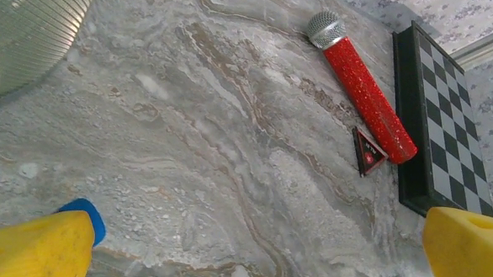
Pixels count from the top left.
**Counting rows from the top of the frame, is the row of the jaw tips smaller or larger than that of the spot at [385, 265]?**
Smaller.

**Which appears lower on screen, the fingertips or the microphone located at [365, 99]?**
The fingertips.

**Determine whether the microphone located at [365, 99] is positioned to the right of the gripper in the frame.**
Yep.

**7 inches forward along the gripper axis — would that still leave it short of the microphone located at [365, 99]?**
Yep.

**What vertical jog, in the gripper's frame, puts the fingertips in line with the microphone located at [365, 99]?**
Down 4.5 inches.

